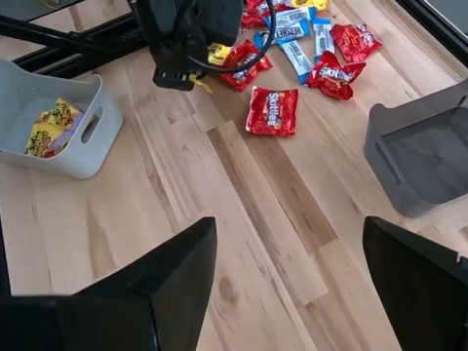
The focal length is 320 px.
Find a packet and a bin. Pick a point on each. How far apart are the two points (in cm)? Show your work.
Packet: pixel (270, 121), depth ≈ 46.6 cm
Bin: pixel (454, 140), depth ≈ 44.0 cm
Difference in the image plane ≈ 25.9 cm
Depth difference = 46.6 - 44.0 = 2.6 cm
Distance = √(difference in the image plane² + depth difference²) = √(25.9² + 2.6²) = 26.0 cm
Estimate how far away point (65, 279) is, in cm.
40.3
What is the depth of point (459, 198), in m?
0.405
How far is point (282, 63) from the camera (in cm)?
52.1
